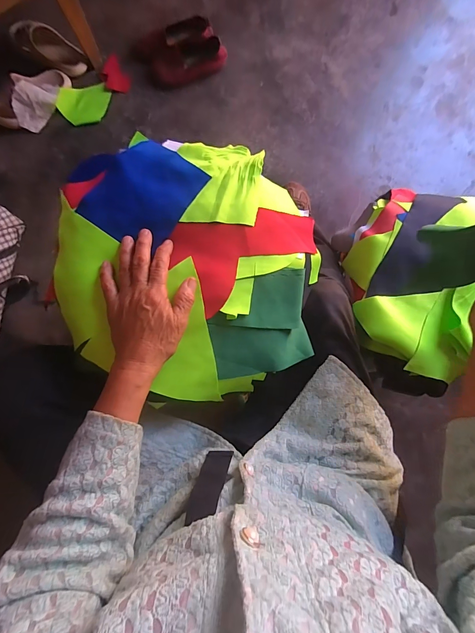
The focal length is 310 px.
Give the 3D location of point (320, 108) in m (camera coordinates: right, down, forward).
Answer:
(0.251, -0.627, 0.931)

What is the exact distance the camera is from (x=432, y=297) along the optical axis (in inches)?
20.89

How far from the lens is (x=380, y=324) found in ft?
1.68

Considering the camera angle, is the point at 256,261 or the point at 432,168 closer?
the point at 256,261

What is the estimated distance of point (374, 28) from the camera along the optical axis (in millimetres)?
972

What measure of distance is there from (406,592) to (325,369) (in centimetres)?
24.7

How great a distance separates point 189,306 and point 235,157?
0.731 ft

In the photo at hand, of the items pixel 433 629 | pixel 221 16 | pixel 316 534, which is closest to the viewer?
pixel 433 629

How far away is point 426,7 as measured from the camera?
1.00 meters

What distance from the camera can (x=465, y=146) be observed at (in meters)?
0.97

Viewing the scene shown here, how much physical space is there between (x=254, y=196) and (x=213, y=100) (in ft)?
2.28

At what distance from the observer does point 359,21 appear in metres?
0.97

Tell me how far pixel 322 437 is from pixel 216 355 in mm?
183

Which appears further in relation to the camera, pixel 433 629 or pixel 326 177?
pixel 326 177

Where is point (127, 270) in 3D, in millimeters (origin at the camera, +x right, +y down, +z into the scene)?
(-132, -55, 370)

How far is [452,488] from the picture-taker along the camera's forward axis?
13.26 inches

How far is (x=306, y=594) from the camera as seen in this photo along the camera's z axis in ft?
0.66

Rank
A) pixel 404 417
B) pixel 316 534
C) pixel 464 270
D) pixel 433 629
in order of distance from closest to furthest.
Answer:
pixel 433 629 → pixel 316 534 → pixel 464 270 → pixel 404 417

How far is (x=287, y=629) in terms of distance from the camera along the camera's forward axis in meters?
0.17

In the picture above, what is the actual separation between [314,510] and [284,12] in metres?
1.30

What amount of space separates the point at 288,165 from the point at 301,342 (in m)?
0.67

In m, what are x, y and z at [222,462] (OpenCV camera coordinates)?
(-0.018, 0.175, 0.370)

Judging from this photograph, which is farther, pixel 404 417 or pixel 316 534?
pixel 404 417
